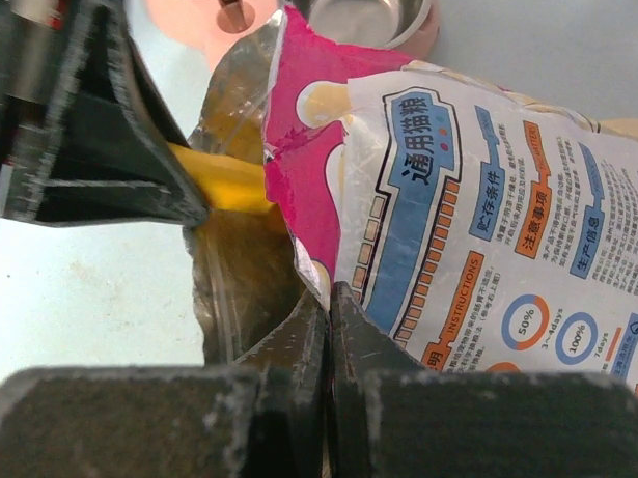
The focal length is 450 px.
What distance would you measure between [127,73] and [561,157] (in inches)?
6.59

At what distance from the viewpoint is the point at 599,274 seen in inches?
6.94

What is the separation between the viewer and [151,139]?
177 millimetres

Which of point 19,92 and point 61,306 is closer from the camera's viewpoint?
point 19,92

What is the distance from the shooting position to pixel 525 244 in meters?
0.166

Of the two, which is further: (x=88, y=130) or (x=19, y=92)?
(x=88, y=130)

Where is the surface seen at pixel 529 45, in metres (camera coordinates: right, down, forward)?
(0.200, -0.185, 0.417)

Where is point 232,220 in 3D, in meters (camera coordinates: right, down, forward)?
(-0.045, -0.010, 0.235)

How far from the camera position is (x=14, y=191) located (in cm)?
16.4

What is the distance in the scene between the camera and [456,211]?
0.157m

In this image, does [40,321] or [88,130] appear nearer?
[88,130]

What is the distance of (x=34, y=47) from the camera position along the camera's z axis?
133 mm

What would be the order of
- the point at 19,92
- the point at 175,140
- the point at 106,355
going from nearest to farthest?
the point at 19,92 < the point at 175,140 < the point at 106,355

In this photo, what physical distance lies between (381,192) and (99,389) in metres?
0.125

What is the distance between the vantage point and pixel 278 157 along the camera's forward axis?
142 millimetres

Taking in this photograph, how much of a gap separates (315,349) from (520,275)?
10.8cm

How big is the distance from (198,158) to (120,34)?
8.4cm

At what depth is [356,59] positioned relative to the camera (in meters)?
0.175

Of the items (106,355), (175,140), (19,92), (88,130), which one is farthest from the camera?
(106,355)

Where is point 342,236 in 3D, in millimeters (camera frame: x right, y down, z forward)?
(8, -1, 146)

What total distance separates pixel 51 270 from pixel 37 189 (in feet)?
0.918

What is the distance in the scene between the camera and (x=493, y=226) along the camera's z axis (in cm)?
16.1
